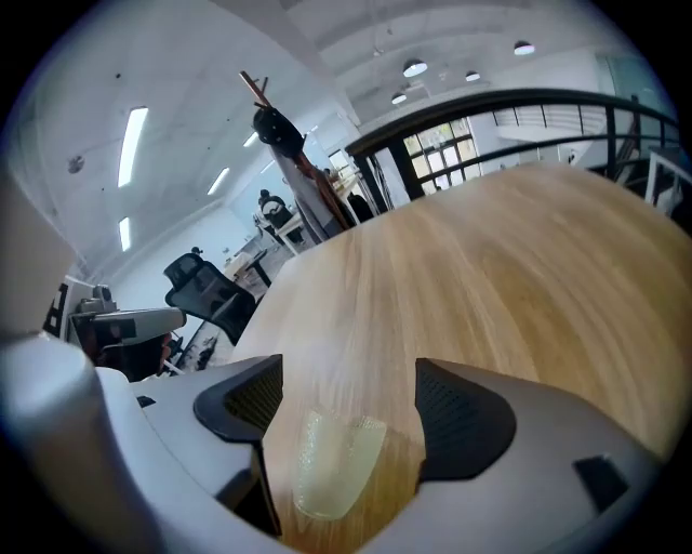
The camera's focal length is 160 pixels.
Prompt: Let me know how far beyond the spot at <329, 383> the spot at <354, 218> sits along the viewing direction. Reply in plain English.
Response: The offset in depth of the spot at <354, 218> relative to the spot at <329, 383> is 80 centimetres.

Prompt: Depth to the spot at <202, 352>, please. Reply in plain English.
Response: The spot at <202, 352> is at a depth of 227 centimetres.

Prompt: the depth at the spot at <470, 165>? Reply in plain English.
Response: The distance from the camera to the spot at <470, 165> comes out to 48 centimetres.

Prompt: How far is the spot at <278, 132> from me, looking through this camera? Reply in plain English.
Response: Relative to the camera, the spot at <278, 132> sits at a depth of 56 centimetres.

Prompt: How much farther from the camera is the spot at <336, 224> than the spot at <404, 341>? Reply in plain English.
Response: The depth of the spot at <336, 224> exceeds that of the spot at <404, 341> by 71 centimetres.

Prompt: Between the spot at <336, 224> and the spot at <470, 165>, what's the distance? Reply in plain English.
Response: The vector from the spot at <336, 224> to the spot at <470, 165> has a length of 72 centimetres.

